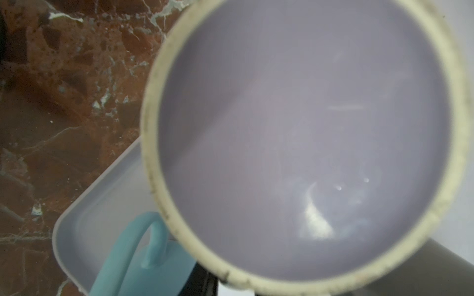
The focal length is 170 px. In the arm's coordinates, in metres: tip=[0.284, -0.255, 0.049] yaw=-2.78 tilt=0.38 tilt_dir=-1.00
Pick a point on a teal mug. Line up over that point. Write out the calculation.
Teal mug: at (143, 256)
Going straight down, the gripper lands at: (238, 209)
Gap right in the image ≈ -0.064 m
Gap up in the image ≈ -0.021 m
Image right, in the arm's axes = (cos(yaw), sin(yaw)) = (cos(-2.78), sin(-2.78)) = (-0.935, -0.354)
Image up, in the arm's axes = (-sin(yaw), cos(yaw)) = (0.354, -0.935)
Move = gap right × image right + gap up × image up = -0.064 × (-0.935, -0.354) + (-0.021) × (0.354, -0.935) = (0.052, 0.042) m
New position = tip + move = (0.284, -0.255) + (0.052, 0.042) = (0.336, -0.213) m
Length of the move = √(0.052² + 0.042²) = 0.067 m
Lined up before the move (within 0.02 m)? 0.067 ≥ 0.02, so no
